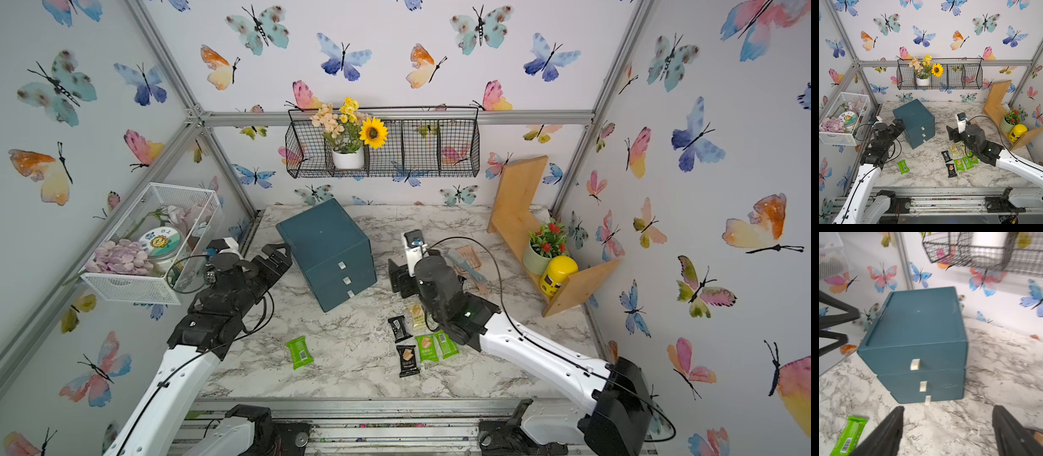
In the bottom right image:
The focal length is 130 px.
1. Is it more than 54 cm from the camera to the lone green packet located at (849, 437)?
No
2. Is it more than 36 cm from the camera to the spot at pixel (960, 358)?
No
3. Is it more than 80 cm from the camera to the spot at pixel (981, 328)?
No
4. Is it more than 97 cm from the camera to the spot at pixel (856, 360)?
No
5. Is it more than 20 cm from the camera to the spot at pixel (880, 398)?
Yes
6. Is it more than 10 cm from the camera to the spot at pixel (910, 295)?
Yes
